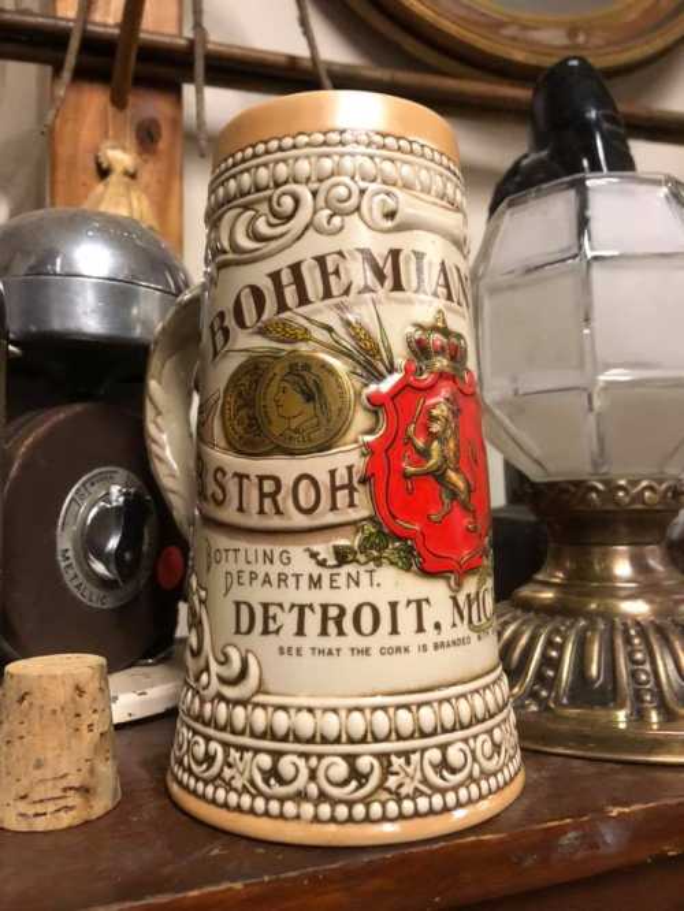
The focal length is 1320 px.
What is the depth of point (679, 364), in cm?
38.6
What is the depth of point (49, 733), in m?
0.300
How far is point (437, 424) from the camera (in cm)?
30.6
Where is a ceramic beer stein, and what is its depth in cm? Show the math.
Position in the image: (333, 486)
Opposite edges: (322, 92), (344, 841)
Span in pixels = √((344 − 322)² + (841 − 92)²) = 749 px
Real span ≈ 17.2 cm
Distance from the camera = focal length × real span / span in pixels = 1320 × 17.2 / 749 = 30.3 cm
